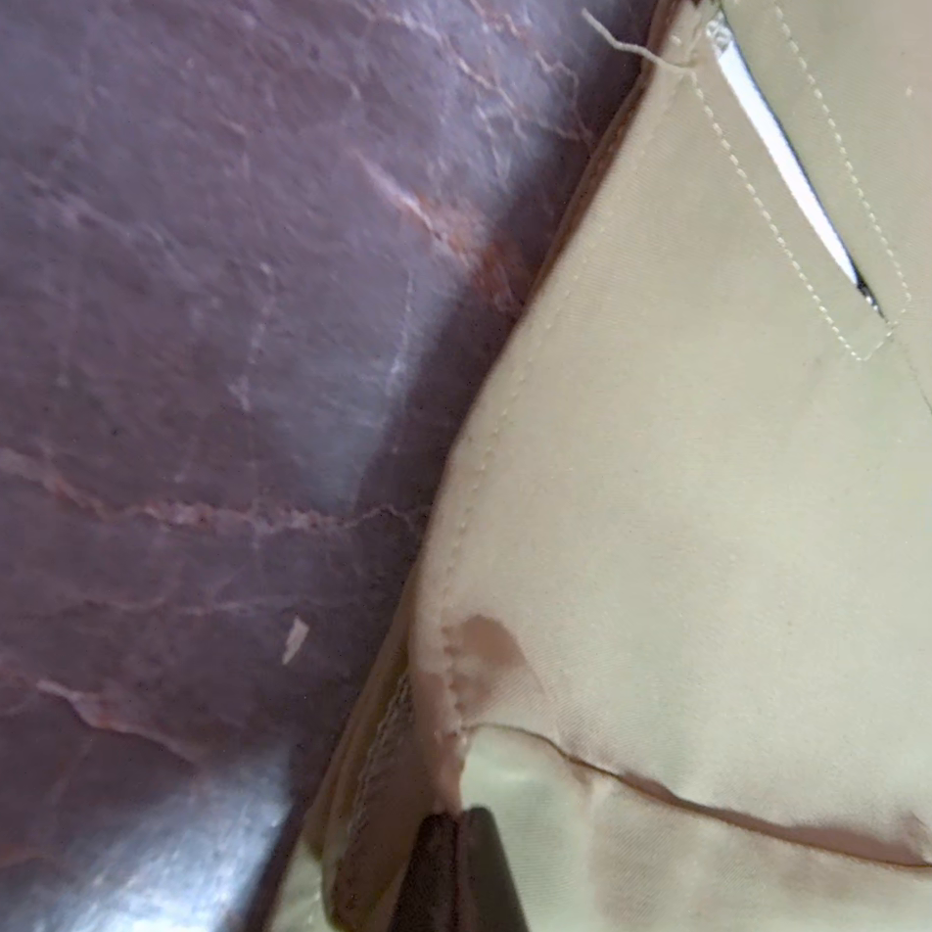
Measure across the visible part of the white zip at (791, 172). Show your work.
Physical size: about 6.2 cm
Edges: (710, 20), (849, 282)
Apparent size = sqrt((849 - 710)^2 + (282 - 20)^2) = 297 px
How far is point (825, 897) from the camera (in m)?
0.165
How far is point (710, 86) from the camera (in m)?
0.124
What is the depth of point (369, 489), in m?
0.105
